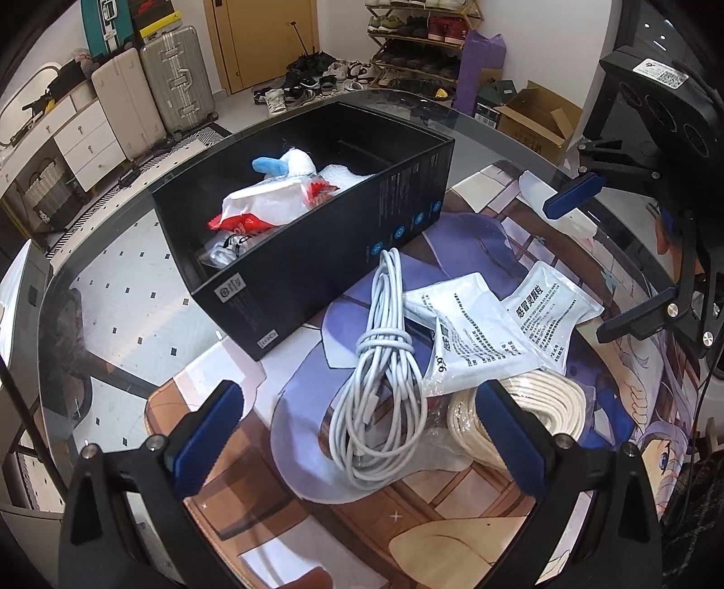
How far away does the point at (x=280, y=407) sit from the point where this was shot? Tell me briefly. The distance between the lens and the point at (x=280, y=407) is 14.3 cm.
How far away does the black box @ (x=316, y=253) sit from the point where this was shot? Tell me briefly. The distance between the lens and the black box @ (x=316, y=253) is 13.5 cm.
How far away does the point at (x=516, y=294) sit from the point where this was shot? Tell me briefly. The distance between the lens and the point at (x=516, y=294) is 17.8 cm.
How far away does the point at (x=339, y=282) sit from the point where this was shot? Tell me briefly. The distance between the lens and the point at (x=339, y=282) is 16.8 cm.
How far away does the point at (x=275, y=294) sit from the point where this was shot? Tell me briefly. The distance between the lens and the point at (x=275, y=294) is 13.1 cm.
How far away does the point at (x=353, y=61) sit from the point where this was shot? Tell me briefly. The distance between the lens and the point at (x=353, y=61) is 150.2 cm.
